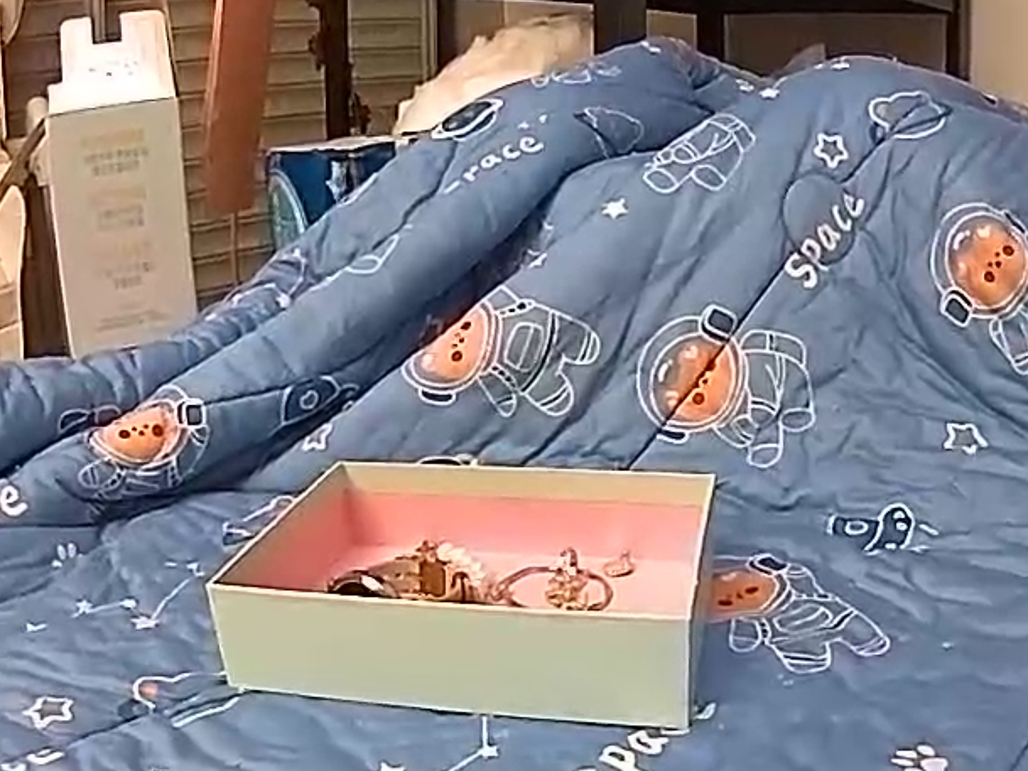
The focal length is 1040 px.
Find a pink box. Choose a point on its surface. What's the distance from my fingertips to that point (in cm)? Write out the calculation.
Where the fingertips would meet: at (634, 763), depth ≈ 12.9 cm
Pink box: at (286, 635), depth ≈ 40.4 cm
Ahead = object depth - fingertip depth = 40.4 - 12.9 = 27.5 cm
Right of the fingertips ≈ -13.9 cm
Down from the fingertips ≈ 2.7 cm
Distance = sqrt(ahead^2 + right^2 + down^2) = sqrt(27.5^2 + (-13.9)^2 + 2.7^2) = 30.9 cm
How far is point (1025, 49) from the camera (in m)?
1.389
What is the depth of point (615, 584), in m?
0.508
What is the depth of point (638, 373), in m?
0.612
